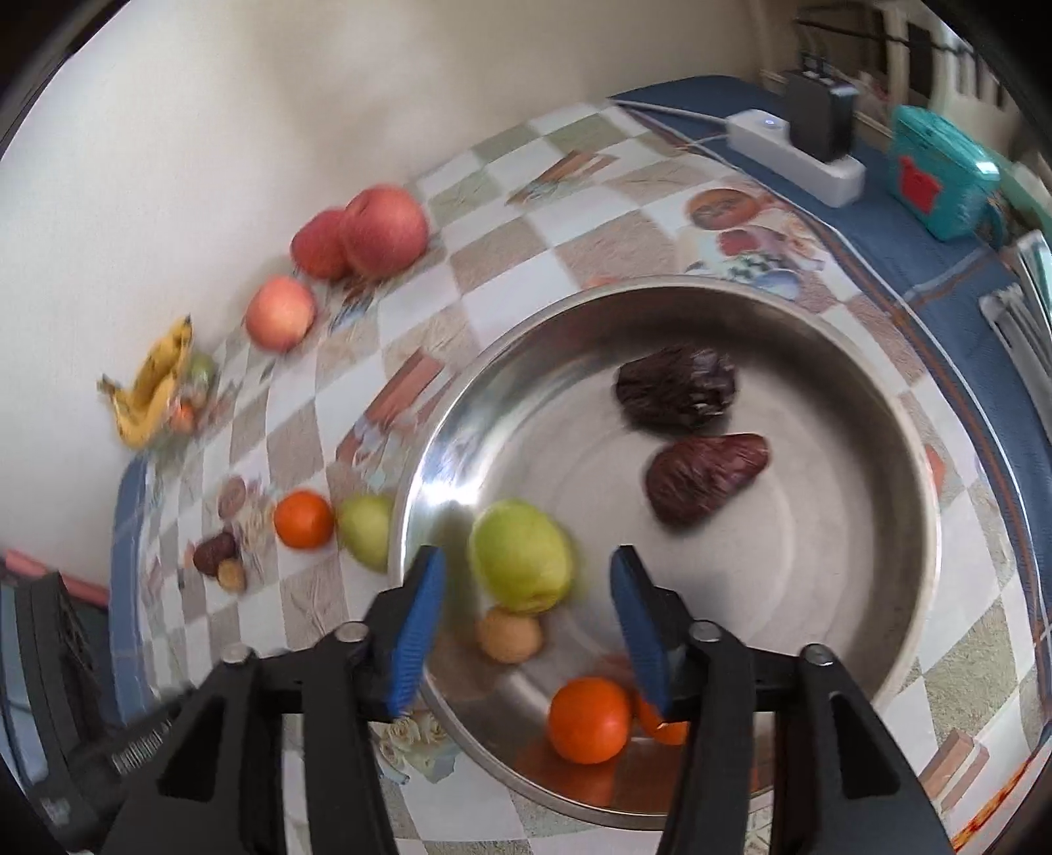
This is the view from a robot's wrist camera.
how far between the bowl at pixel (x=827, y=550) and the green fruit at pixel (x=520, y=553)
0.128m.
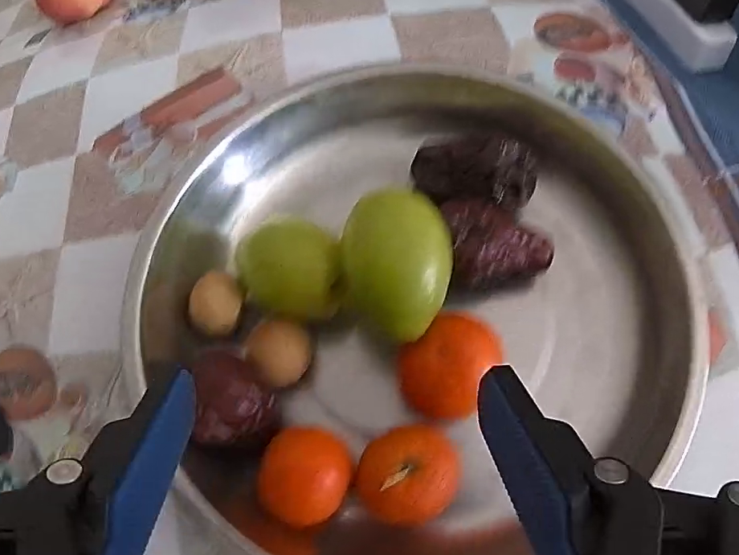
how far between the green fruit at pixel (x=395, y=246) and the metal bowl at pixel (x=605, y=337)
0.104m.
